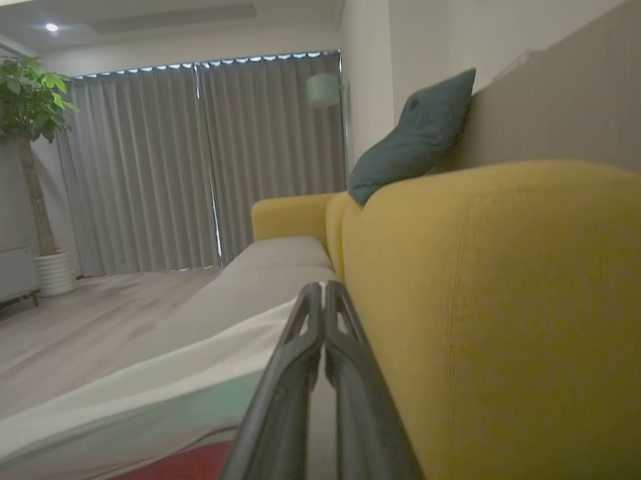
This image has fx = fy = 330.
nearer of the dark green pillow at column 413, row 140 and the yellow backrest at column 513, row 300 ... The yellow backrest.
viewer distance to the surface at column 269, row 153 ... 353.7cm.
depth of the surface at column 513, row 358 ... 33.7cm.
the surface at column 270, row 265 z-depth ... 151.6cm.
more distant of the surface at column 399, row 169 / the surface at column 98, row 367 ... The surface at column 98, row 367.
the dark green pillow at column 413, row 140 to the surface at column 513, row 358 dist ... 72.7cm.
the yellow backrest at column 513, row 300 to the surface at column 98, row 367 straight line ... 169.2cm.
